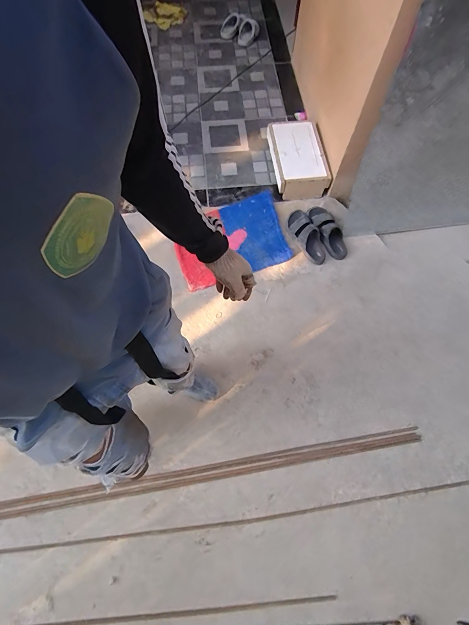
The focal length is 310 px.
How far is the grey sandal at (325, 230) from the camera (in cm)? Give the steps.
Edges: (315, 206), (343, 259)
Actual size: about 34.1 cm
Apparent size = sqrt((343 - 315)^2 + (259 - 206)^2) = 60 px
Depth = focal length * actual size / apparent size = 310 * 34.1 / 60 = 176.2 cm
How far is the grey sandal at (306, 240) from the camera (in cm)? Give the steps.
Edges: (291, 213), (324, 261)
Actual size: about 32.9 cm
Apparent size = sqrt((324 - 291)^2 + (261 - 213)^2) = 58 px
Depth = focal length * actual size / apparent size = 310 * 32.9 / 58 = 175.8 cm
